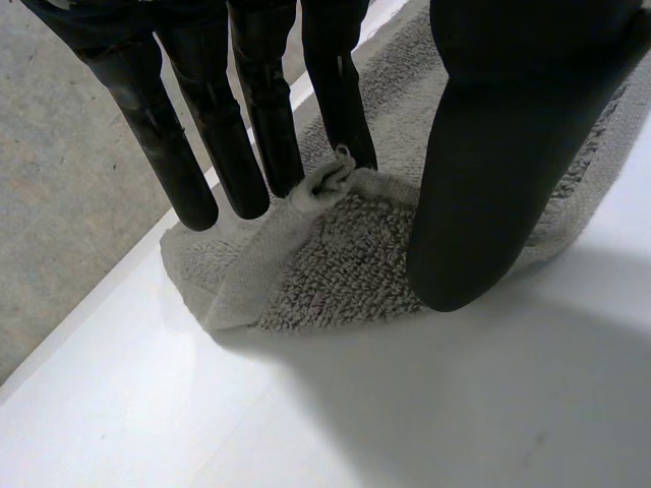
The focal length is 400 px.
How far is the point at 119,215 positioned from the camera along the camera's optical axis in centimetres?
60.2

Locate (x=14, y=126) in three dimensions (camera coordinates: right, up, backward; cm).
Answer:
(-41.5, 16.1, -52.7)

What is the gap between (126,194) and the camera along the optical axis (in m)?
0.60

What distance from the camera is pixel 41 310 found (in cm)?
57.3

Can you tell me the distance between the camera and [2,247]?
0.54 metres

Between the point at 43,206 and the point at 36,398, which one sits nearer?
the point at 36,398

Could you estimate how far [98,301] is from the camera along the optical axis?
0.51 meters

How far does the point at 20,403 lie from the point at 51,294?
235 mm

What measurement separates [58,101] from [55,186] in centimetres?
11.7

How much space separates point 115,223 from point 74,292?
0.12 metres

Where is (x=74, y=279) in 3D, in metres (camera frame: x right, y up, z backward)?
(-0.373, -0.047, -0.587)

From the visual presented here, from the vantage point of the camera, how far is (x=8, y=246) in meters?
0.54

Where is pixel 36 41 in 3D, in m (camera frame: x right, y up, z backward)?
(-0.383, 0.273, -0.523)

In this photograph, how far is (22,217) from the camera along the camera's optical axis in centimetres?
54.6

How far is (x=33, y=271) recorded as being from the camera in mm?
561

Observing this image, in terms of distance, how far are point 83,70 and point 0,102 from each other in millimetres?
110

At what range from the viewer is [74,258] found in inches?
22.97

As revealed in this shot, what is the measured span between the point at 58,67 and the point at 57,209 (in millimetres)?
194

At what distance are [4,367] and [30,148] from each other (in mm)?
311
